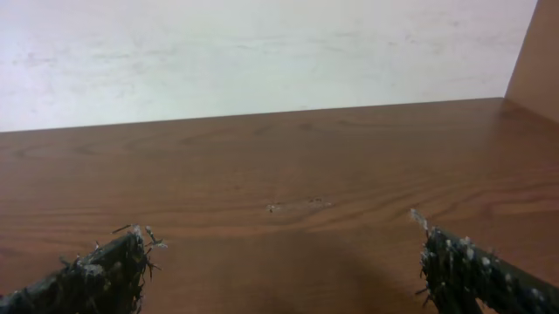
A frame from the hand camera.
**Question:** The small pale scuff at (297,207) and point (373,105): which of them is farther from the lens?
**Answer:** point (373,105)

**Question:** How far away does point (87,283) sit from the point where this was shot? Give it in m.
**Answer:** 0.073

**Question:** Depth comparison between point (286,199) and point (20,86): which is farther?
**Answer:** point (20,86)

